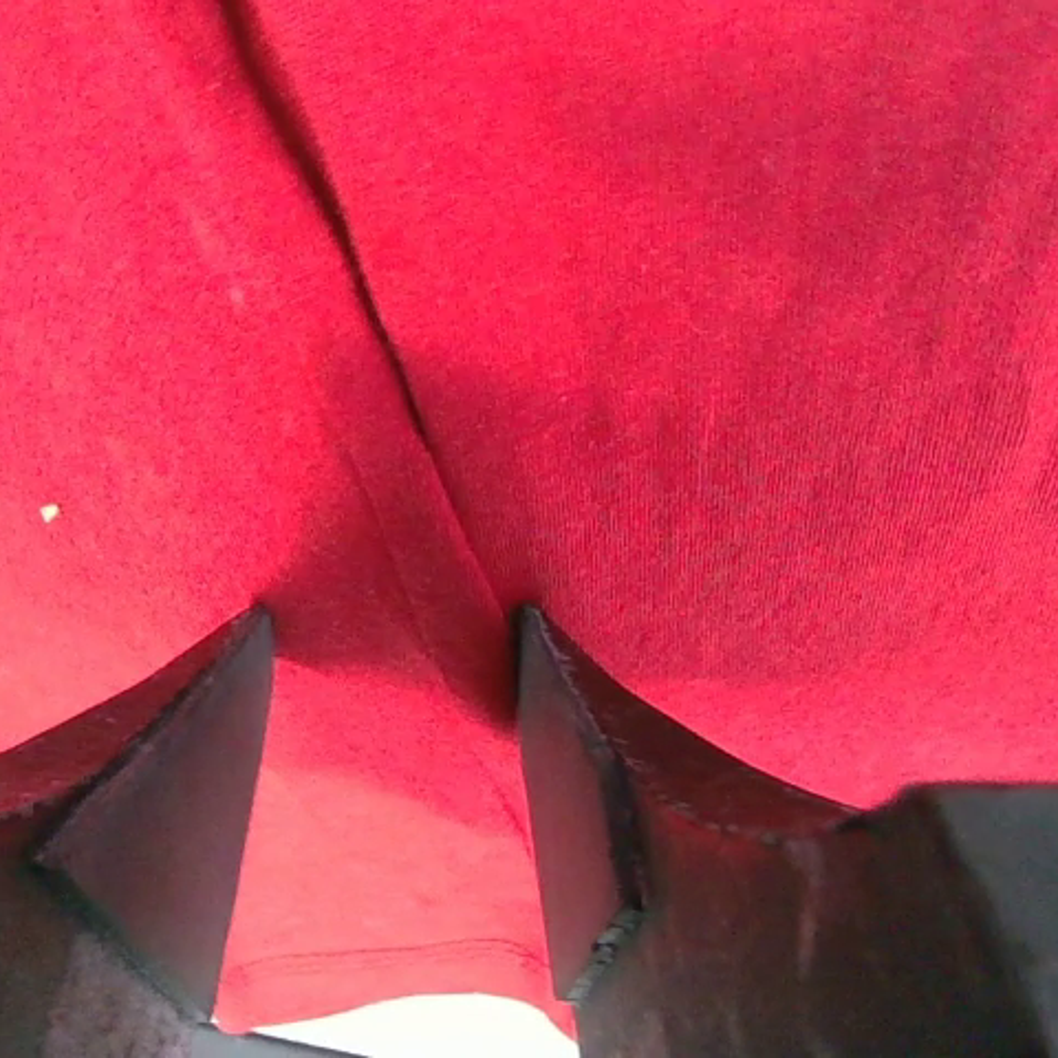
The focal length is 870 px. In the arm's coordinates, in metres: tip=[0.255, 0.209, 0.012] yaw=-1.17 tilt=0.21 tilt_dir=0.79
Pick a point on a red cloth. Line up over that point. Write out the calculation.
Red cloth: at (739, 281)
Spot straight below the gripper: (390, 631)
Gap right in the image ≈ 0.044 m
Gap up in the image ≈ 0.065 m
Image right, in the arm's axes = (cos(yaw), sin(yaw)) = (cos(-1.17), sin(-1.17)) = (0.390, -0.921)
Image up, in the arm's axes = (-sin(yaw), cos(yaw)) = (0.921, 0.390)
Move = gap right × image right + gap up × image up = 0.044 × (0.390, -0.921) + 0.065 × (0.921, 0.390) = (0.077, -0.015) m
Goal = tip + move = (0.255, 0.209) + (0.077, -0.015) = (0.332, 0.194) m
Distance to move = √(0.077² + (-0.015)²) = 0.078 m
Already lined up (within 0.02 m)? 0.078 ≥ 0.02, so no
